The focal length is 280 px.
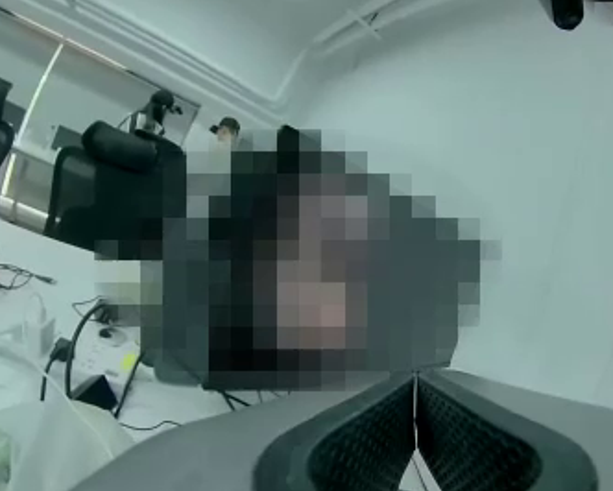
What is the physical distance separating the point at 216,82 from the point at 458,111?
219.7 centimetres

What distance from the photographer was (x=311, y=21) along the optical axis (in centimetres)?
243.2

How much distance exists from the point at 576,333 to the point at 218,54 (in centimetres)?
317.9

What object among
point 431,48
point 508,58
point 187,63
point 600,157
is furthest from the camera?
point 187,63

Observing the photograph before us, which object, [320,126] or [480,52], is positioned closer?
[480,52]

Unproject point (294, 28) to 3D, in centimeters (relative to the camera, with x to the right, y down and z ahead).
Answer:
(-26.8, -216.6, 249.5)

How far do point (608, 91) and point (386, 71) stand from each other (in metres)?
1.676

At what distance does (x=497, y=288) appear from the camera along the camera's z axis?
2.947 ft

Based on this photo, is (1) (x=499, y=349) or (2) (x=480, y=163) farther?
(2) (x=480, y=163)

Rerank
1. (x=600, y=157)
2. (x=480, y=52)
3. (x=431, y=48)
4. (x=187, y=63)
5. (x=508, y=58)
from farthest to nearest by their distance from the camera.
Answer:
(x=187, y=63), (x=431, y=48), (x=480, y=52), (x=508, y=58), (x=600, y=157)

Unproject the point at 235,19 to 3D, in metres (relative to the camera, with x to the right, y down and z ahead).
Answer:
(-0.808, -2.044, 2.283)

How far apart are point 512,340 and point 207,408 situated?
968 mm

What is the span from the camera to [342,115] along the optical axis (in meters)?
2.319

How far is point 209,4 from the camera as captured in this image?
2159 mm

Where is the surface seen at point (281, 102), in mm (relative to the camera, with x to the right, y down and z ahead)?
(-309, -1403, 2693)

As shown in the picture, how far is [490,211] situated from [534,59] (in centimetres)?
86.9

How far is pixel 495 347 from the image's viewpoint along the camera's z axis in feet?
2.786

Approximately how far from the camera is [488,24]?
1.197 meters

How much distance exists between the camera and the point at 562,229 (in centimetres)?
71.3

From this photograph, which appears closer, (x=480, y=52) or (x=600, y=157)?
(x=600, y=157)

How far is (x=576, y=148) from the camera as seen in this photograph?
27.37 inches

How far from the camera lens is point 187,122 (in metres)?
2.855

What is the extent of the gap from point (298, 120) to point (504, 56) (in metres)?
2.201
